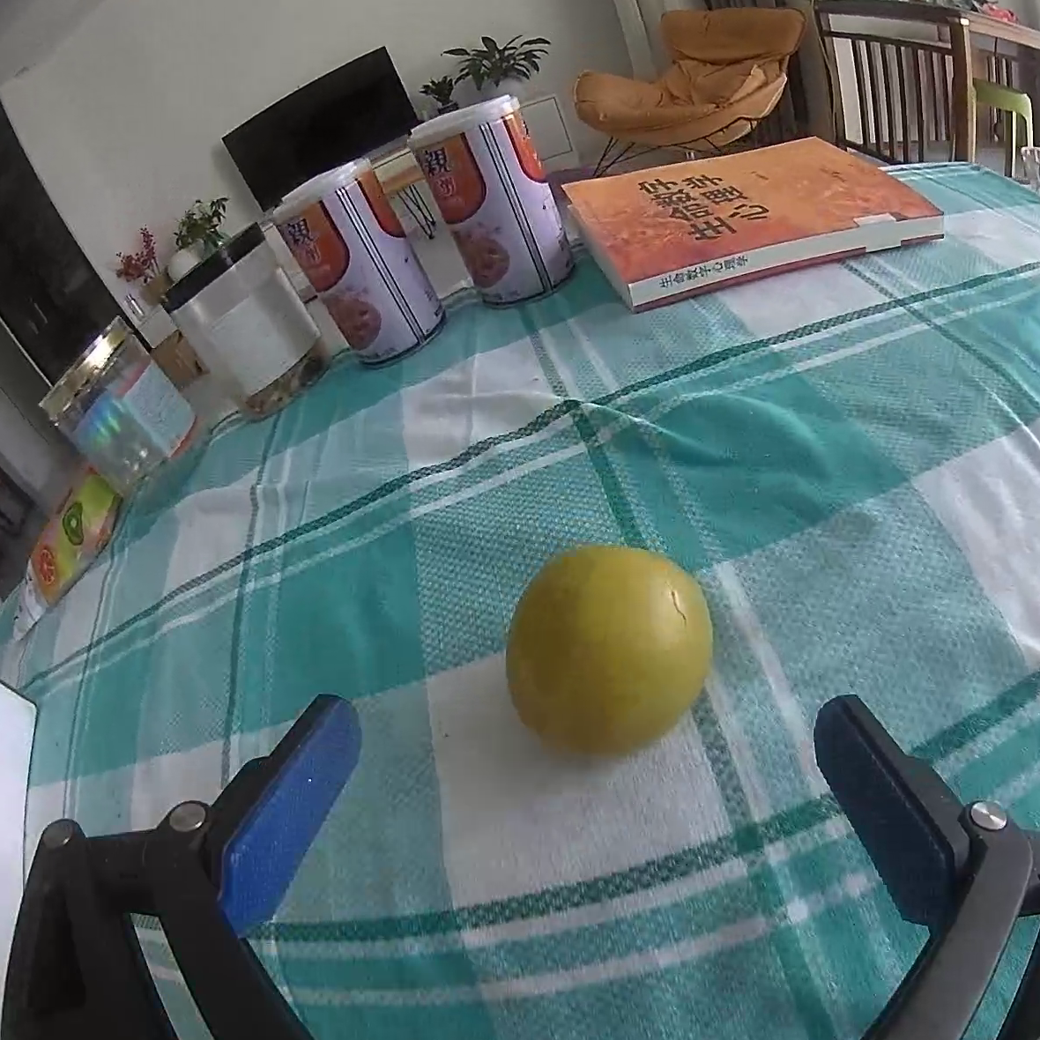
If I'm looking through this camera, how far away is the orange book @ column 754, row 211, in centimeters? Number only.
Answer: 24.9
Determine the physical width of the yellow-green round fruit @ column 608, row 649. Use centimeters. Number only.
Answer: 4.8
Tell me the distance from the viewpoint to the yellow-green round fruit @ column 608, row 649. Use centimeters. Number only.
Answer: 11.1
